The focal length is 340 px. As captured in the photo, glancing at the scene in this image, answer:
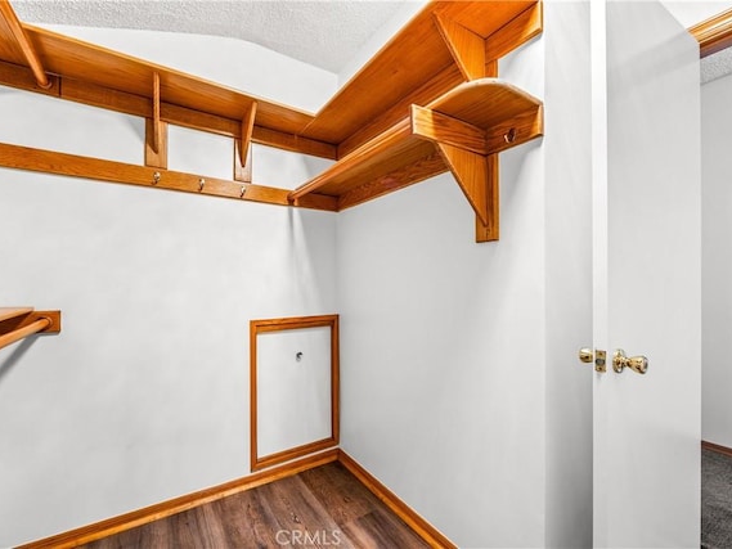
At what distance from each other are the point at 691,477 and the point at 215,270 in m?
2.42

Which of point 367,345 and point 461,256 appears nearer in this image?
point 461,256

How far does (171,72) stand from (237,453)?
2.15 m

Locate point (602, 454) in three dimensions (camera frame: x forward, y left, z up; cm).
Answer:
(105, -73, -56)

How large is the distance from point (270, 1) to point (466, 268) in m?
1.75

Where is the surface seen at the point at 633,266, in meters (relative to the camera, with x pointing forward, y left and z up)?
(1.10, -0.87, 0.03)

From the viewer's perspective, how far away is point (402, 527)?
5.75 feet

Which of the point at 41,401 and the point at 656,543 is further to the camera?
the point at 41,401

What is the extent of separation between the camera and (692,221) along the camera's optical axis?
1.34 m

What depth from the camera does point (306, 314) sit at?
2.39 meters

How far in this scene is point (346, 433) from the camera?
2.40m

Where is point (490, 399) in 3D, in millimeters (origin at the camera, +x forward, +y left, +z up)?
(1405, -515, -515)

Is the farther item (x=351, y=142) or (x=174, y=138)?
(x=351, y=142)

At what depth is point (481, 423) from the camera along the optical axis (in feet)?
4.72

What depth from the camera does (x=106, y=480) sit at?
174cm

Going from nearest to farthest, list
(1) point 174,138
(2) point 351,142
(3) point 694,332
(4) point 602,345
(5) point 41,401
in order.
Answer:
(4) point 602,345, (3) point 694,332, (5) point 41,401, (1) point 174,138, (2) point 351,142

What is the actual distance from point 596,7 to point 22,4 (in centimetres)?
238

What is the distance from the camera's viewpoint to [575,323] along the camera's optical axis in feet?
4.41

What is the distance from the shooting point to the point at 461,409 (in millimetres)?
1542

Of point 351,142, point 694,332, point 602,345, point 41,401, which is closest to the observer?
point 602,345

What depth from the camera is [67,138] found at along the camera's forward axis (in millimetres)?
1682

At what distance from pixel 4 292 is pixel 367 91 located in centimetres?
199

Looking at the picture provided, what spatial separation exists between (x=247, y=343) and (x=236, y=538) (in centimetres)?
99
